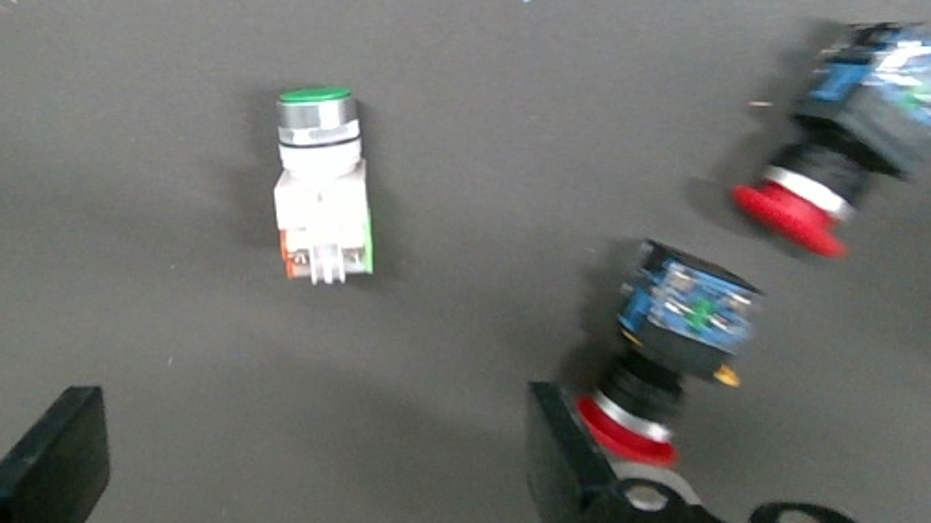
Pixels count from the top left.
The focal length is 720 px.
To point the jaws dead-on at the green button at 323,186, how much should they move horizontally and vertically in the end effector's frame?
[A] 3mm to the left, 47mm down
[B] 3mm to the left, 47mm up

B

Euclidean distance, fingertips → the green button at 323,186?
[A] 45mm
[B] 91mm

B

